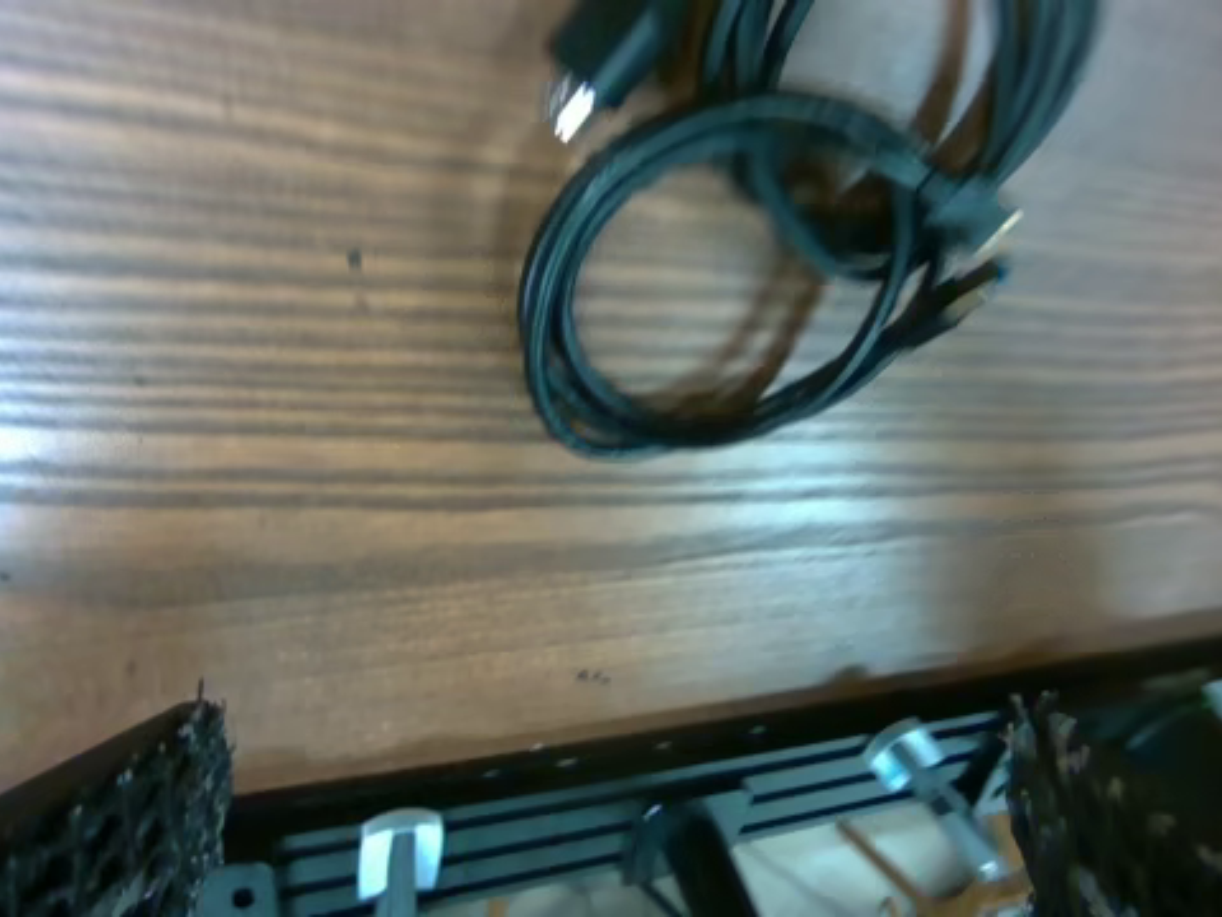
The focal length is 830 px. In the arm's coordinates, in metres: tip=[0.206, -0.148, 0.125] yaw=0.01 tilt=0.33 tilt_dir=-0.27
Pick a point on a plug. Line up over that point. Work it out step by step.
Plug: pixel (617, 36)
Spot straight below the gripper: (456, 322)
Offset right in the image ≈ 0.037 m
Offset up in the image ≈ 0.066 m
Image right, in the arm's axes = (cos(yaw), sin(yaw)) = (cos(0.01), sin(0.01)) = (1.000, 0.010)
Image up, in the arm's axes = (-sin(yaw), cos(yaw)) = (-0.010, 1.000)
Move = offset right * image right + offset up * image up = 0.037 * (1.000, 0.010) + 0.066 * (-0.010, 1.000) = (0.036, 0.066) m
Goal = tip + move = (0.206, -0.148) + (0.036, 0.066) = (0.242, -0.082) m
Distance to move = sqrt(0.036^2 + 0.066^2) = 0.075 m
Lined up before moving (within 0.02 m)? 0.075 >= 0.02, so no
